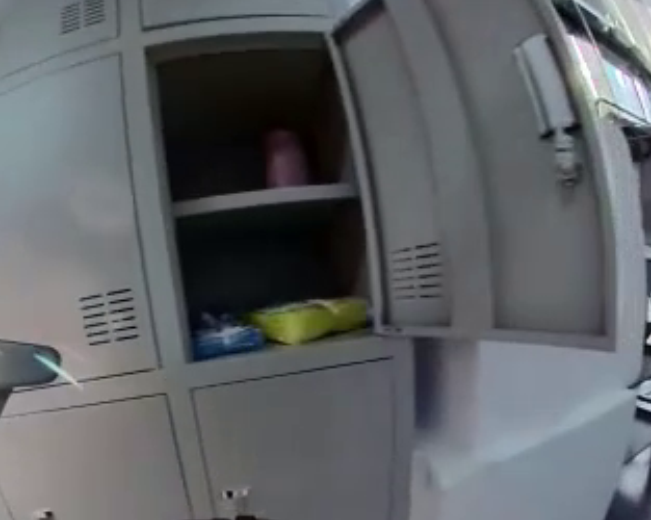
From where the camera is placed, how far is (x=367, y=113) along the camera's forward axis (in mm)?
418

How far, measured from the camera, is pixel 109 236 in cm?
31.2

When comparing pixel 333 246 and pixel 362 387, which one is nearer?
pixel 362 387

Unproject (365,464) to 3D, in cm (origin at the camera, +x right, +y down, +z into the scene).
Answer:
(6.7, 26.7, 37.0)

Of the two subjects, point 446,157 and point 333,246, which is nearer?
point 446,157

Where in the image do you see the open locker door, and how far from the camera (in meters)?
[483,142], 0.307 meters

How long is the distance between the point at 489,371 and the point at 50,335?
0.547 m

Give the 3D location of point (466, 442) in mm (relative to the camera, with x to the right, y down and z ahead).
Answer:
(203, 226, 376)

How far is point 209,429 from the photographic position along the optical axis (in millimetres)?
314

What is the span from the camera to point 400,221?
1.283 ft

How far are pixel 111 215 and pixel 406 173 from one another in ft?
1.105

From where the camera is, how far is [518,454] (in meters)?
0.368

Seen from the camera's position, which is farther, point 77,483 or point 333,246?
point 333,246

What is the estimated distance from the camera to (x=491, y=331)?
0.951 ft

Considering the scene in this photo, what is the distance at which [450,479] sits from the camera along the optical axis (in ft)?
1.079

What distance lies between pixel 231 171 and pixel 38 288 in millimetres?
495

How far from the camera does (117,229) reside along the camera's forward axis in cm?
31.6

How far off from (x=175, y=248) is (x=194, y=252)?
33.2cm
